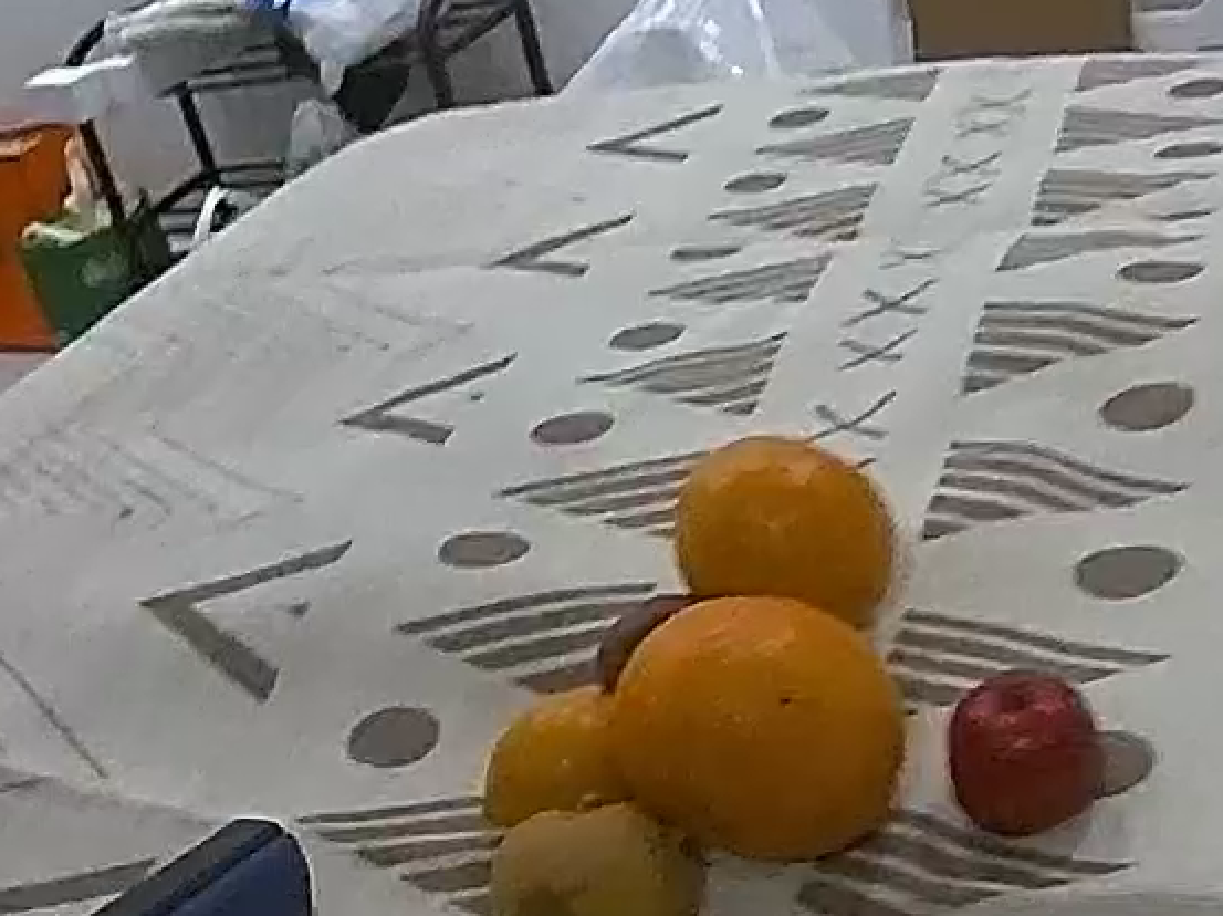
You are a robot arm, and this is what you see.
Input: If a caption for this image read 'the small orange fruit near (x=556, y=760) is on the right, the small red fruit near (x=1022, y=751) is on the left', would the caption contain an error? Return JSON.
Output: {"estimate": "yes"}
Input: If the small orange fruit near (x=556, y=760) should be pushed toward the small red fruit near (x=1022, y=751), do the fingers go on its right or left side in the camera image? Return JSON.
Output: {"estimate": "left"}
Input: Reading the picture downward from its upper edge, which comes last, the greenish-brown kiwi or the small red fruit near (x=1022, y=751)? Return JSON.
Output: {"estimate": "the greenish-brown kiwi"}
